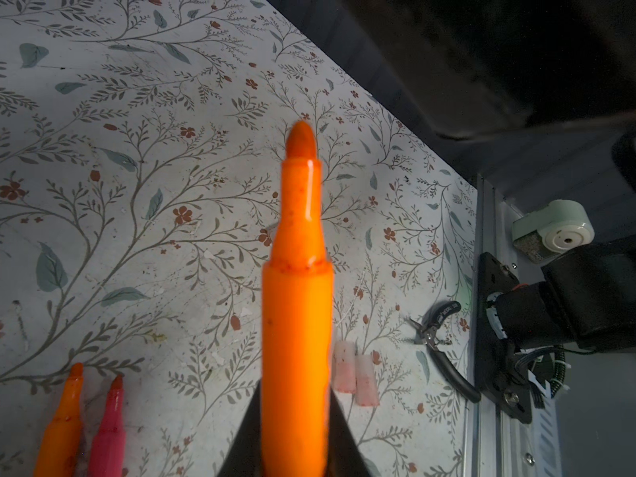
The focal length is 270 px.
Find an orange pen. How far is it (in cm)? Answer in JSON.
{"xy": [297, 272], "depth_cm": 5.0}
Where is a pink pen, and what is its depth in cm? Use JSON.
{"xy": [106, 452], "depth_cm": 13.5}
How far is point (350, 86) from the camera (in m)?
0.459
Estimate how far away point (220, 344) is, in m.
0.192
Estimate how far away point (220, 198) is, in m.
0.247
